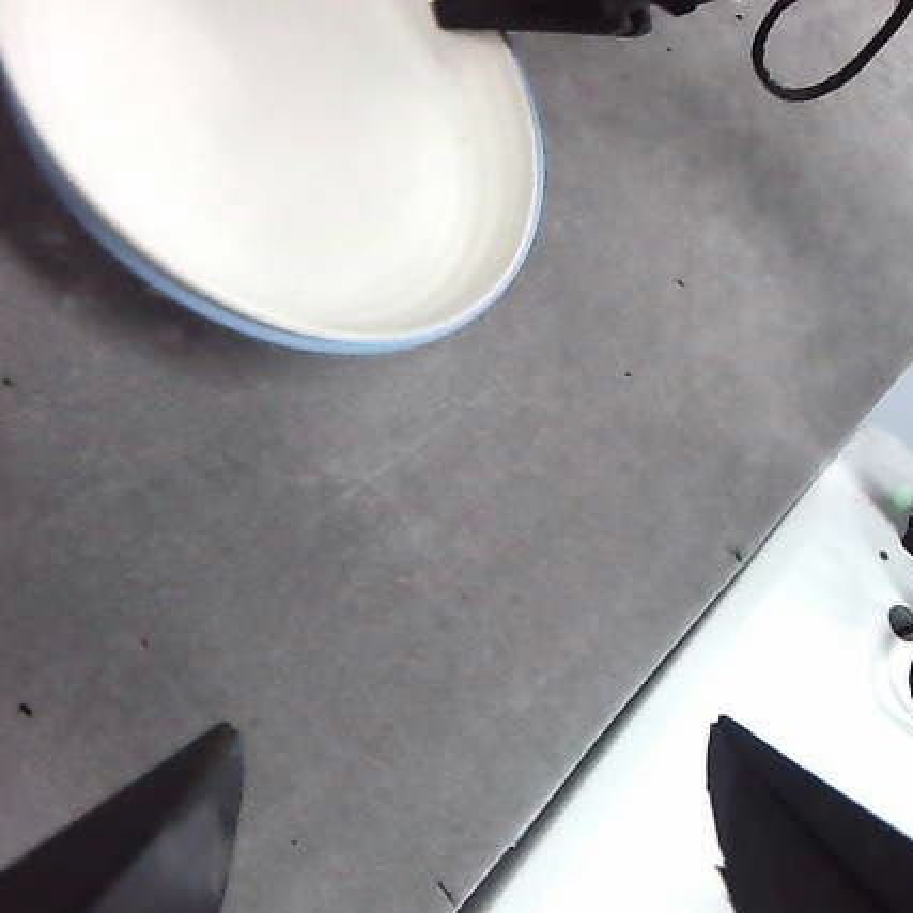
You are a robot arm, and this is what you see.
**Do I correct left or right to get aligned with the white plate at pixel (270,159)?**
left

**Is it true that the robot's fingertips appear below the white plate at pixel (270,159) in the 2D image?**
yes

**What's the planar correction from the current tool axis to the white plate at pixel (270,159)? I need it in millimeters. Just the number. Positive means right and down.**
(-94, -67)

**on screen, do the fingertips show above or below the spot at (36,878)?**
above

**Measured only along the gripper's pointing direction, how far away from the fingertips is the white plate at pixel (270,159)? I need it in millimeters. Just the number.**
361

